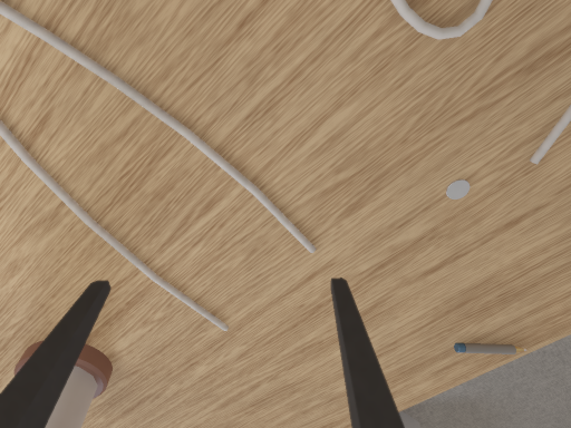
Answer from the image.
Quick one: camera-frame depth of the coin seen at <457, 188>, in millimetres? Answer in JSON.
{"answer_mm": 280}
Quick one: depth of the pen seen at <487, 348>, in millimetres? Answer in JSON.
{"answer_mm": 397}
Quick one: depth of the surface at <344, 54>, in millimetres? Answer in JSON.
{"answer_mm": 221}
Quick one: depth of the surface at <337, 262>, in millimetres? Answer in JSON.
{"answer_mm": 321}
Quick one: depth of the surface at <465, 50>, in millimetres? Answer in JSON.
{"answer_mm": 224}
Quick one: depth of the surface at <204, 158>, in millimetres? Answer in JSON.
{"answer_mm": 256}
